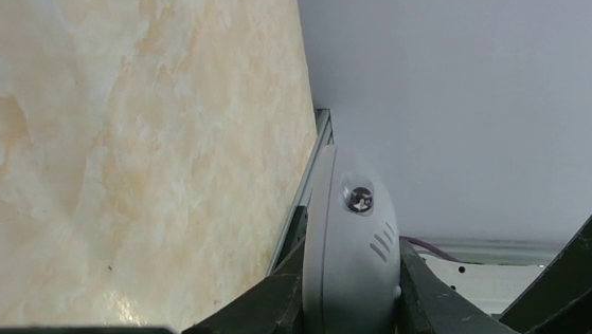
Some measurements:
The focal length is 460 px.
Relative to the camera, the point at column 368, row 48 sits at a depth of 25.7 inches.
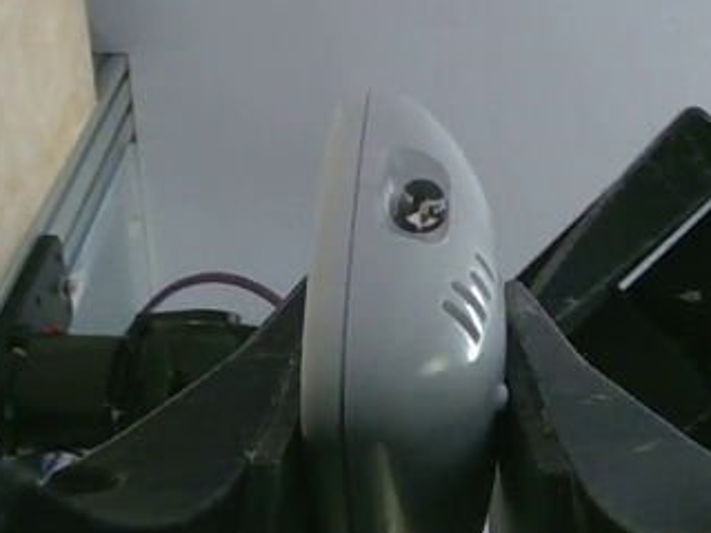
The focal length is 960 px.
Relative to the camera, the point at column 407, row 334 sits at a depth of 3.8 inches.
